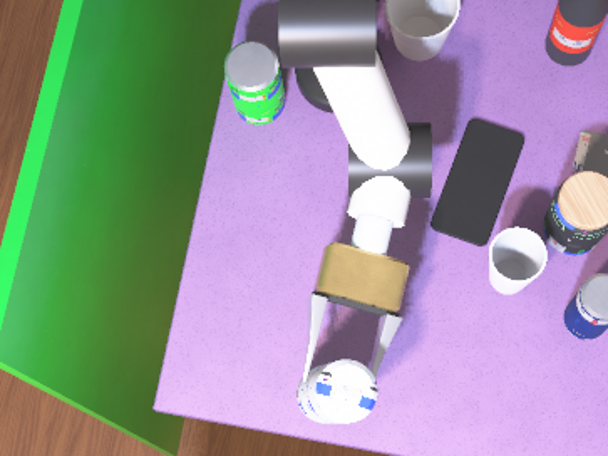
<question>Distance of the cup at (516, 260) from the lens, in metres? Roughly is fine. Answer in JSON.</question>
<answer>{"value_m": 1.5}</answer>
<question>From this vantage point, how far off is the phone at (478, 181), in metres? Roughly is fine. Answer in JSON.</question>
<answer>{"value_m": 1.5}</answer>
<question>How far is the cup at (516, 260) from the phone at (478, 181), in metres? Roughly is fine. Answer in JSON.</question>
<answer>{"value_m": 0.1}</answer>
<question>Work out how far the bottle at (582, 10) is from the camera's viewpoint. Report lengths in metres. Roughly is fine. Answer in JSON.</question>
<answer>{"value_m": 1.4}</answer>
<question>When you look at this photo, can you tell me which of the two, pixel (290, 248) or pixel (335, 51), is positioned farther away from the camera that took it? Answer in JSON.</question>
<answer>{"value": "pixel (290, 248)"}</answer>
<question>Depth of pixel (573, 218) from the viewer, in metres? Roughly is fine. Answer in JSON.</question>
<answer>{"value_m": 1.4}</answer>
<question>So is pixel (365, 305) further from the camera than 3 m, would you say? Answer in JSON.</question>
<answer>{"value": false}</answer>
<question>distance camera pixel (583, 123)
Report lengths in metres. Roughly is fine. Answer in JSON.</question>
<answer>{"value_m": 1.5}</answer>
